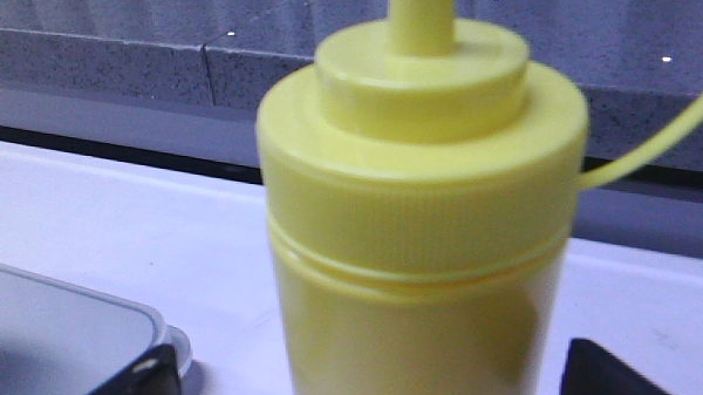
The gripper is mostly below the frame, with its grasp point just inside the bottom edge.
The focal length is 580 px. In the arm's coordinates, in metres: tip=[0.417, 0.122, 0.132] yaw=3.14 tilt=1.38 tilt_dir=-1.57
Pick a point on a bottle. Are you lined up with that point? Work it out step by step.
Bottle: pixel (423, 151)
Going straight down, the gripper lands at: (386, 385)
Error right in the image ≈ 0.008 m
Error up in the image ≈ -0.002 m
Image right, in the arm's axes = (cos(yaw), sin(yaw)) = (cos(3.14), sin(3.14)) = (-1.000, 0.002)
Image up, in the arm's axes = (-sin(yaw), cos(yaw)) = (-0.002, -1.000)
Move = error right × image right + error up × image up = 0.008 × (-1.000, 0.002) + (-0.002) × (-0.002, -1.000) = (-0.008, 0.002) m
Target = tip + move = (0.417, 0.122) + (-0.008, 0.002) = (0.409, 0.124) m
Length of the move = √((-0.008)² + 0.002²) = 0.008 m
Lined up (within 0.02 m)? 0.008 < 0.02, so yes
